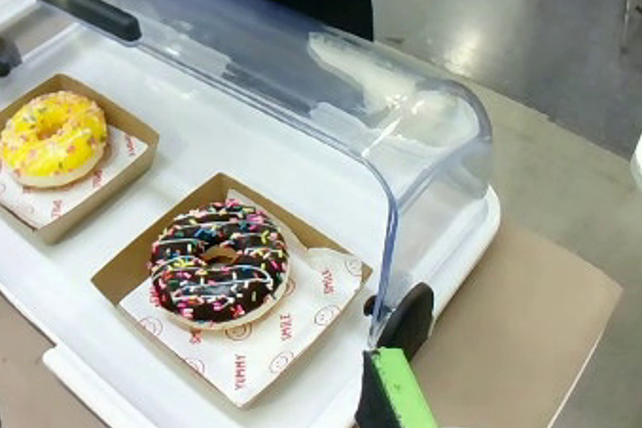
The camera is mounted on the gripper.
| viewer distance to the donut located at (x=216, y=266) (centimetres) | 44.5 |
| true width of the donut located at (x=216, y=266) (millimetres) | 90 |
